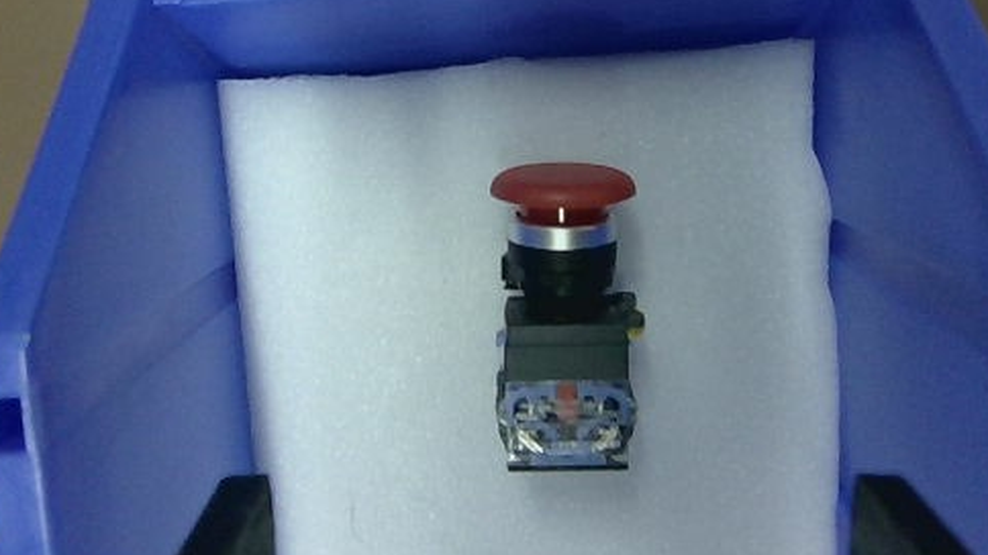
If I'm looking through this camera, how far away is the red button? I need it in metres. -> In camera coordinates, the red button has a depth of 0.238 metres.
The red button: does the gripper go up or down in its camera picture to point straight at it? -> In the gripper's camera frame, the direction toward the red button is up.
